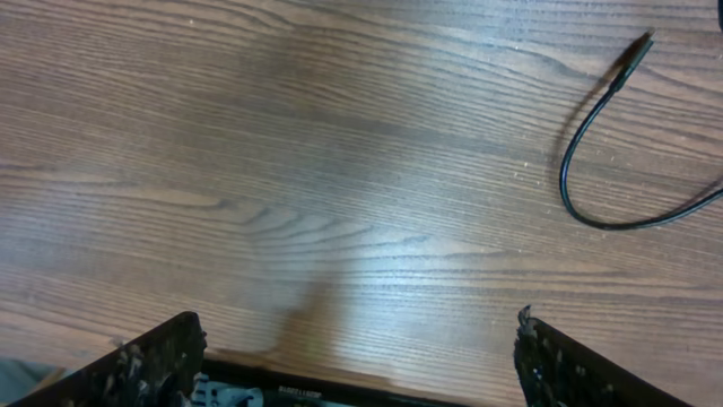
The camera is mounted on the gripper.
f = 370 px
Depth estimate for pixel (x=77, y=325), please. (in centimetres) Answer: 40.6 cm, roughly.
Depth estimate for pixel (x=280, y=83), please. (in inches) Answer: 10.9 in.
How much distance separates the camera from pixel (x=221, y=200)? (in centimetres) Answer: It's 32.4 cm away.
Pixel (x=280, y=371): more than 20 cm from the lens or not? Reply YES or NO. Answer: YES
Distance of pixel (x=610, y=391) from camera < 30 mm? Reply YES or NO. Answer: NO
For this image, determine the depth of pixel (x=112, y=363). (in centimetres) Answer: Its depth is about 6.6 cm.
